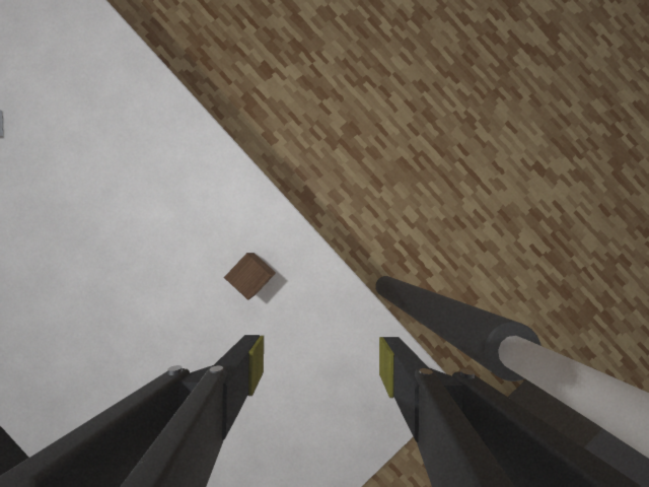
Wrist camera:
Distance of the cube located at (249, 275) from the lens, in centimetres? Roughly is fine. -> About 37 cm.
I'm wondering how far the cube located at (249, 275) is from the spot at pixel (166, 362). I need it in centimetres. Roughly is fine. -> Estimated: 20 cm.
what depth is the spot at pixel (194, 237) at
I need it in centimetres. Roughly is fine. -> Roughly 42 cm.
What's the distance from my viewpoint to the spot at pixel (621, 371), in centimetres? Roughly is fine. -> Around 118 cm.
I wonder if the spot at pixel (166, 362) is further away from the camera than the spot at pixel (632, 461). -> no
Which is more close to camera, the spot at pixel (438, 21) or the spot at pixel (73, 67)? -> The spot at pixel (73, 67) is closest.
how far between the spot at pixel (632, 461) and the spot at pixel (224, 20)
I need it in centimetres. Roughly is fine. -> It's about 219 cm.
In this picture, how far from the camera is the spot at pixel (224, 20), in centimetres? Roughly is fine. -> Somewhere near 117 cm.
